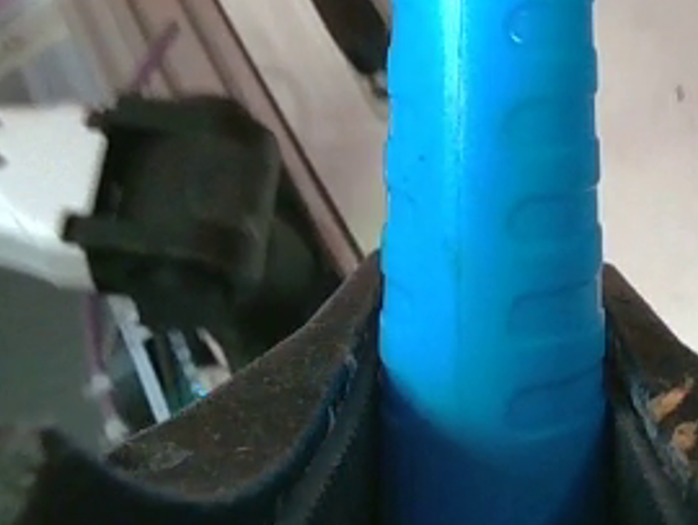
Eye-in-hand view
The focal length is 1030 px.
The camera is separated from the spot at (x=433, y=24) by 92 millimetres.
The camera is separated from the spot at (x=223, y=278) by 412 millimetres.
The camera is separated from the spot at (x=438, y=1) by 91 millimetres.
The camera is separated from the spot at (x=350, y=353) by 105 millimetres.
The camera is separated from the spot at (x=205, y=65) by 622 millimetres.
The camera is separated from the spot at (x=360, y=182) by 547 millimetres.
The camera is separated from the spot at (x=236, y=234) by 412 millimetres.
